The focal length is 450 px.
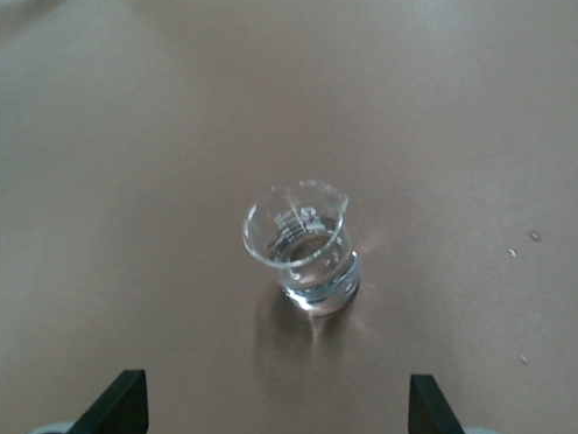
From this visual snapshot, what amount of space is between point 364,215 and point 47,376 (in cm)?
21.2

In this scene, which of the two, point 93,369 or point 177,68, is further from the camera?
point 177,68

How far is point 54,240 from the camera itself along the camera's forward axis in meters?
0.34

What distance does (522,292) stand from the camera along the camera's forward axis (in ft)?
0.70

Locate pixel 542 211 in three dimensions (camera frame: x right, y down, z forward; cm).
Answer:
(13.6, -0.3, 23.4)

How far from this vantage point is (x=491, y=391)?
0.20 meters

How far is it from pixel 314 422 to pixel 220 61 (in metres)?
0.31

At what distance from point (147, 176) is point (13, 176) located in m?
0.14

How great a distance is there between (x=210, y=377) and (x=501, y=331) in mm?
150

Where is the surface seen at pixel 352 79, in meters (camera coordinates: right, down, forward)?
(0.048, -0.102, 0.335)

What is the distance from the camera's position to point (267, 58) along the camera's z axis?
0.38 metres

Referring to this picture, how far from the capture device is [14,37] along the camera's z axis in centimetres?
55.3

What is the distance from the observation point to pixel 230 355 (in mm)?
245

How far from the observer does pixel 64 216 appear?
348 millimetres

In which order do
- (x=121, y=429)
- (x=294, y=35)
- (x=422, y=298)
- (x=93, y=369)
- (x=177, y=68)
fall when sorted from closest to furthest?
(x=121, y=429), (x=422, y=298), (x=93, y=369), (x=294, y=35), (x=177, y=68)

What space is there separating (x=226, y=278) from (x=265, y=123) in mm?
126

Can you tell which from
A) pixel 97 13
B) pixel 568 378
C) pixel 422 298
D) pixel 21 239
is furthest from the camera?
pixel 97 13

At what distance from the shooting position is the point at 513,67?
295mm

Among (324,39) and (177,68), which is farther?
(177,68)

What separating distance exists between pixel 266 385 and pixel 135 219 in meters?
0.16

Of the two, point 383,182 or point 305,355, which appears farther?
point 383,182

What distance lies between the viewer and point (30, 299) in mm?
312

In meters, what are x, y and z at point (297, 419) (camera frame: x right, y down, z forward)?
(0.004, 0.097, 0.216)
